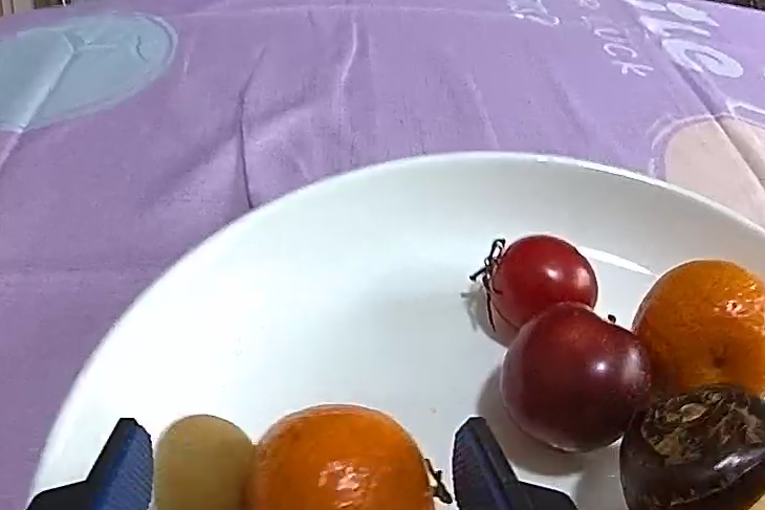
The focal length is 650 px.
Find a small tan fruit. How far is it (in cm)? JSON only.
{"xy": [201, 477], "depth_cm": 14.5}
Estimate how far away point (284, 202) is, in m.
0.202
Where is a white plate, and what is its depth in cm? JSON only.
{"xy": [302, 267], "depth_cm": 19.8}
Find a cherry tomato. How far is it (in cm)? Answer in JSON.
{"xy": [543, 276], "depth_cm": 17.7}
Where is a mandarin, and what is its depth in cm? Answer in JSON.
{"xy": [341, 503], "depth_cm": 12.1}
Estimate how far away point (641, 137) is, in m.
0.292
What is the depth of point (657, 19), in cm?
40.7
